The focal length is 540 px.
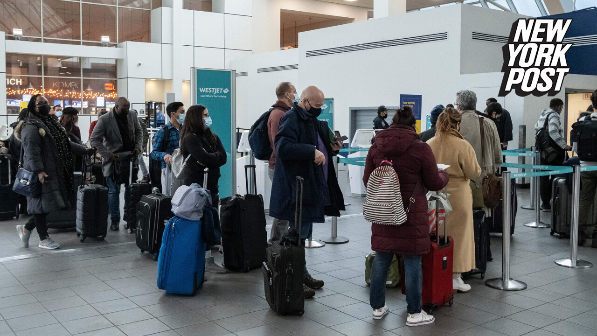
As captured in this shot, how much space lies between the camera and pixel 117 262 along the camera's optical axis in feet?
17.3

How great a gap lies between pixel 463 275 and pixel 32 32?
22112mm

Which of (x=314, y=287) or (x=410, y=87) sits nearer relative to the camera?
(x=314, y=287)

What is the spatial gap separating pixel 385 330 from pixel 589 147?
151 inches

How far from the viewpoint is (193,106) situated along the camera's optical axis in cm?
493

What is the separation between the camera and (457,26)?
12.1 m

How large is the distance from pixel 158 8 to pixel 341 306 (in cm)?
2122

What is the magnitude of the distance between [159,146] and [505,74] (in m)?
8.03

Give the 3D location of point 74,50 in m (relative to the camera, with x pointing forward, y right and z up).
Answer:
(21.95, -9.11, 4.80)

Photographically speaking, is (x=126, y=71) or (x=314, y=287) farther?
(x=126, y=71)

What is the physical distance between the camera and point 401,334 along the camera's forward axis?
11.4 feet

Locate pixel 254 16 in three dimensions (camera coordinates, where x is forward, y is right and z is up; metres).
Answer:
(22.38, -1.81, 6.30)

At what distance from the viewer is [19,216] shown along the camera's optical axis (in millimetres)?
7656

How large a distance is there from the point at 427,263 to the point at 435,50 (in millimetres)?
9737

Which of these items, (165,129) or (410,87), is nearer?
(165,129)

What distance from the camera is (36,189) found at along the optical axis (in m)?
5.46

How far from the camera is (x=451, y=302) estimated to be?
4012mm

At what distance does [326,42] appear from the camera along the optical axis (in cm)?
1578

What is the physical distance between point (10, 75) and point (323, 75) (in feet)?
44.1

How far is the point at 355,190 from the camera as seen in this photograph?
999cm

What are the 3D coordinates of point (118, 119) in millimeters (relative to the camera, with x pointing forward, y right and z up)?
(6516, -2179, 584)

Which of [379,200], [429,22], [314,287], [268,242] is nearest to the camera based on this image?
[379,200]

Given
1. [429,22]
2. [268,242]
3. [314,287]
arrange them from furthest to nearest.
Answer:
[429,22] → [268,242] → [314,287]
